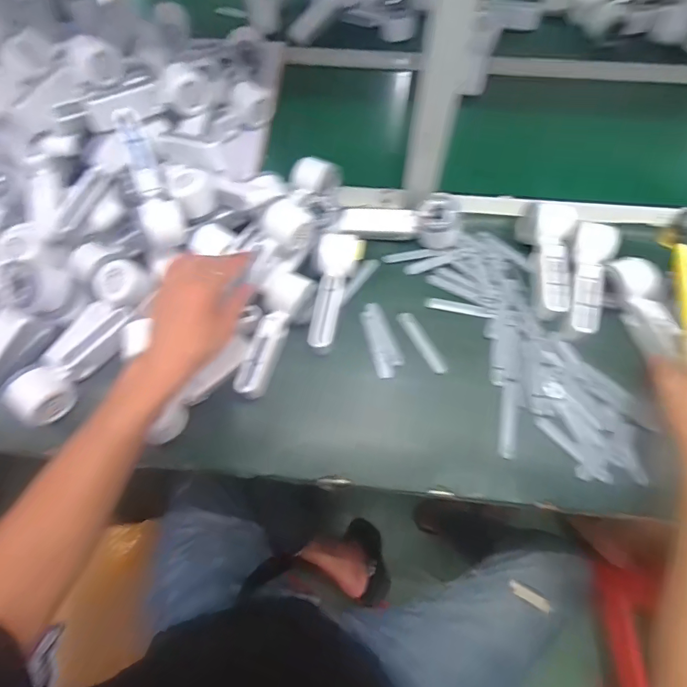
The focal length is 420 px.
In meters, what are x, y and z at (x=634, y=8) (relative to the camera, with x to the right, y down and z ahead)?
(0.554, -0.639, 0.784)

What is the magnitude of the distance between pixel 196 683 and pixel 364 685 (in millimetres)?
205

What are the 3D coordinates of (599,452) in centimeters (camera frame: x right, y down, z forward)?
(29.6, 12.5, 50.0)

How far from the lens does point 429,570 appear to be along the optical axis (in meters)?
1.06

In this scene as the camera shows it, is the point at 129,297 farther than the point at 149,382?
Yes

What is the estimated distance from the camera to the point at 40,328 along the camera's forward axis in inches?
20.40

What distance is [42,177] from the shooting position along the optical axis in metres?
0.56

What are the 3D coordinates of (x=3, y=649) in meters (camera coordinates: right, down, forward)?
(-0.259, 0.232, 0.329)

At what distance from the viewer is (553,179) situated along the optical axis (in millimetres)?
933

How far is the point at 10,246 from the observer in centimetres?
53.2

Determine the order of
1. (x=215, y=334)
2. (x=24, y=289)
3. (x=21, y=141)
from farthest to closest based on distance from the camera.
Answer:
(x=21, y=141) > (x=24, y=289) > (x=215, y=334)

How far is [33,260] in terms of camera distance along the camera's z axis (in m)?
0.49

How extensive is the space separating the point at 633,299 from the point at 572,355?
0.347 feet

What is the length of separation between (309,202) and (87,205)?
0.29 metres

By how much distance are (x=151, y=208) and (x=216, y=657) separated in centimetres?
54.1

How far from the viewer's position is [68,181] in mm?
569

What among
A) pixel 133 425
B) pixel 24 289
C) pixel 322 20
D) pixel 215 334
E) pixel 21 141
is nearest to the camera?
pixel 133 425

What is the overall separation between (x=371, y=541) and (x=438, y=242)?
722 mm

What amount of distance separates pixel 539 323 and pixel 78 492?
0.54 metres

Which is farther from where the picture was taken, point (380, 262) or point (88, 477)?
point (380, 262)

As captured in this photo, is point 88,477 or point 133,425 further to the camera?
point 133,425

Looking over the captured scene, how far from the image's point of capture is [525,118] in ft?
2.76

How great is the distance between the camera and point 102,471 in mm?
371
